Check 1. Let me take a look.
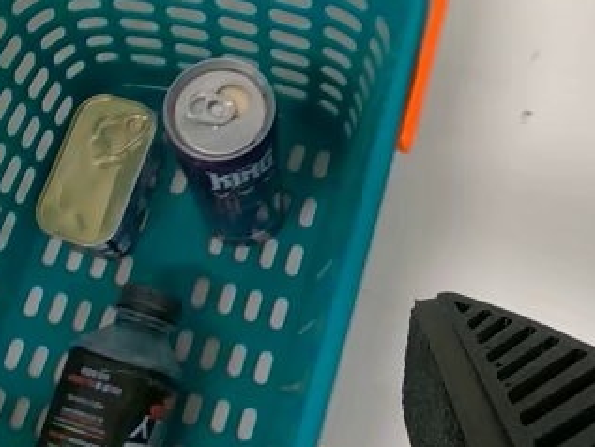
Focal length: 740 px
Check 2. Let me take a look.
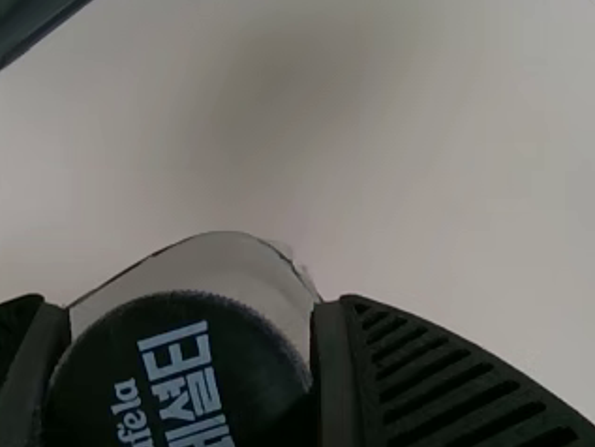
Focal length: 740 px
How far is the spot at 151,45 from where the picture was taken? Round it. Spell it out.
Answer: Forty centimetres.
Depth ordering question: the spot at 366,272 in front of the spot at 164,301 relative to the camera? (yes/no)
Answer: No.
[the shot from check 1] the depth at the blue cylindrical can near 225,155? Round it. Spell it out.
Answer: Thirty-five centimetres.
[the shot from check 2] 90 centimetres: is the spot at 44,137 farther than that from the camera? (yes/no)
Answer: No.
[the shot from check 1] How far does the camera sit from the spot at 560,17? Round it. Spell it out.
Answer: Thirty-nine centimetres.
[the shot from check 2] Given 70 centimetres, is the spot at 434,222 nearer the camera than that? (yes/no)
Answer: Yes.
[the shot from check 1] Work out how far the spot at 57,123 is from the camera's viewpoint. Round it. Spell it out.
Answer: Fifty centimetres.
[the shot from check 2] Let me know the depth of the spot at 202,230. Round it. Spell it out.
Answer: Thirty-seven centimetres.
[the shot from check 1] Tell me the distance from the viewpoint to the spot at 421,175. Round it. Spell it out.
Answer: Thirty-six centimetres.
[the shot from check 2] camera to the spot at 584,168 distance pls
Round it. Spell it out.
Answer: Thirty-nine centimetres.
